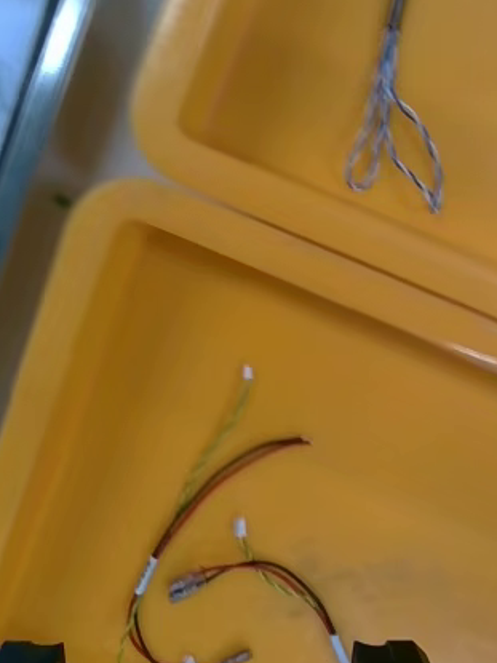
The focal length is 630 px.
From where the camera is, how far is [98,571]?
1.044 ft

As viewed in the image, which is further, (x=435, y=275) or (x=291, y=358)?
(x=291, y=358)

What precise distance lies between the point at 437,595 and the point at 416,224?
0.19 m

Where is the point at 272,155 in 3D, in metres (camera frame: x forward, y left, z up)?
(0.278, -0.010, 0.076)

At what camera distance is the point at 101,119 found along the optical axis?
277 millimetres

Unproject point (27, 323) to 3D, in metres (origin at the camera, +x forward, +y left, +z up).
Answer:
(0.296, 0.105, 0.004)

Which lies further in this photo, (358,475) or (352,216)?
(358,475)

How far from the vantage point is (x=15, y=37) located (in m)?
0.27

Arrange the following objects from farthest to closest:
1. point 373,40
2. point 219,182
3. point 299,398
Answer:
1. point 299,398
2. point 373,40
3. point 219,182

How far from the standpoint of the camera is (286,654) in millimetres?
327

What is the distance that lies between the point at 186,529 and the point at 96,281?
0.15 m

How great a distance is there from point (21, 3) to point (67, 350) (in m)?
0.15

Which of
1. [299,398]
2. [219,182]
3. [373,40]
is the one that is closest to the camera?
[219,182]

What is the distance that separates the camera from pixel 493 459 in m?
0.31

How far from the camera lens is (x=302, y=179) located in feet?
0.92

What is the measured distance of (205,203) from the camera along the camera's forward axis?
218 millimetres

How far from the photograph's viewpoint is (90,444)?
30.5 cm

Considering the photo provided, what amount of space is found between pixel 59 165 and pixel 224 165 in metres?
0.10

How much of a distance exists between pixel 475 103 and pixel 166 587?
27.0 centimetres

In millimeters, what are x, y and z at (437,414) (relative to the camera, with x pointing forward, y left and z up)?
(301, -88, -39)

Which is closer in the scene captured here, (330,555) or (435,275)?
(435,275)

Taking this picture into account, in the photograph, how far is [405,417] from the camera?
30.1 cm

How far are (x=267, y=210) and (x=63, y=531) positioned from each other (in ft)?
0.66
